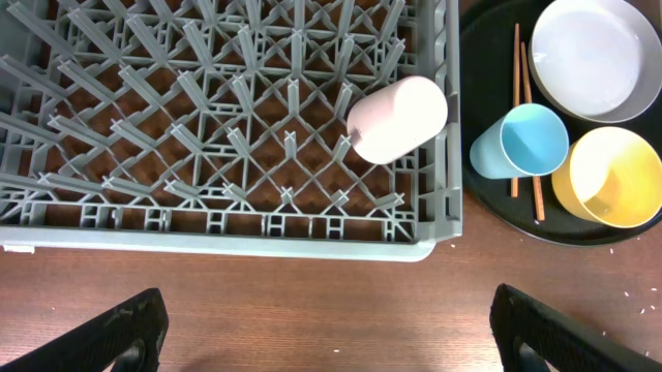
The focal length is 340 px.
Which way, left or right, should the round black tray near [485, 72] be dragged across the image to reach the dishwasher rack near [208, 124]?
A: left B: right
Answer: A: left
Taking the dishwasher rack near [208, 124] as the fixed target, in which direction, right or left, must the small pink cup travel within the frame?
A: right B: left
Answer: B: left
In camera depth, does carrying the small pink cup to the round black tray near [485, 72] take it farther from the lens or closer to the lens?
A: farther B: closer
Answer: A: farther
